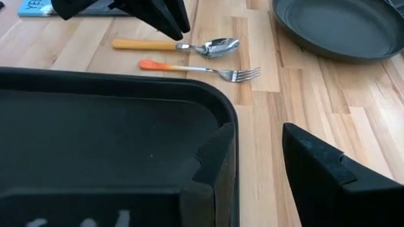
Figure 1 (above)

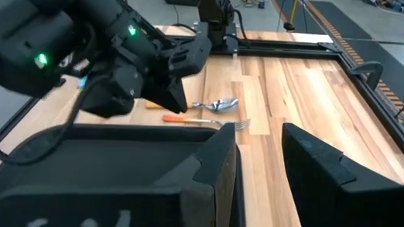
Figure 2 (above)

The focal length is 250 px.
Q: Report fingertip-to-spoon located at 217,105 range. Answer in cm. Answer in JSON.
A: {"result_cm": 42.1}
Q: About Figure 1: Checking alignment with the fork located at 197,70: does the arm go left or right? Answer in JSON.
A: {"result": "left"}
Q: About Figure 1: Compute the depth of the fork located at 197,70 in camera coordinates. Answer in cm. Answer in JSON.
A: {"result_cm": 36.3}
